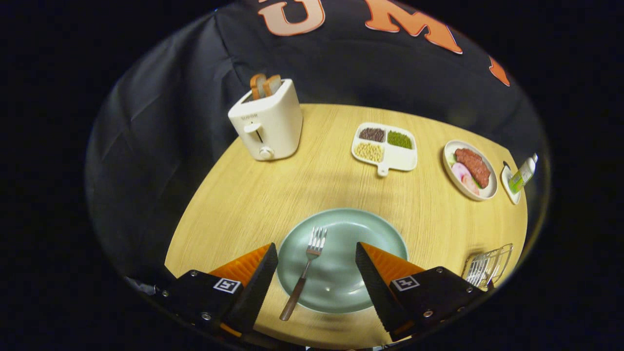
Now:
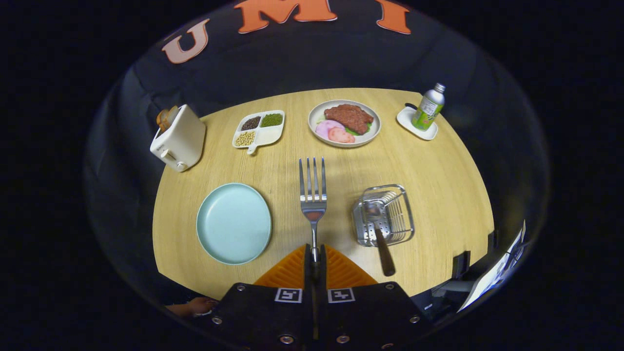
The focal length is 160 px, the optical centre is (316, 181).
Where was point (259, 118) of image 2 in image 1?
[382, 131]
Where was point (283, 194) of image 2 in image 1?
[416, 238]
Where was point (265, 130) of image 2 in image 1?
[395, 151]
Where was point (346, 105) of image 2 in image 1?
[471, 151]
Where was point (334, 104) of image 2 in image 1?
[460, 145]
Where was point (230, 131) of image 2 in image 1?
[340, 134]
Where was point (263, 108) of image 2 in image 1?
[380, 120]
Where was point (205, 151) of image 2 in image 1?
[301, 147]
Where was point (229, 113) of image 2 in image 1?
[334, 111]
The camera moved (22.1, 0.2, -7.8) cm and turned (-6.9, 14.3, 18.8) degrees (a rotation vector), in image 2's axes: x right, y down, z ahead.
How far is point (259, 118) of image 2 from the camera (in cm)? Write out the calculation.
In image 1: (382, 131)
Lens distortion: too large to triangulate
Estimated depth ≈ 50.1 cm
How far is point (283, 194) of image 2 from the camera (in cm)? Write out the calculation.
In image 1: (416, 238)
Lens distortion: too large to triangulate
Estimated depth ≈ 36.7 cm
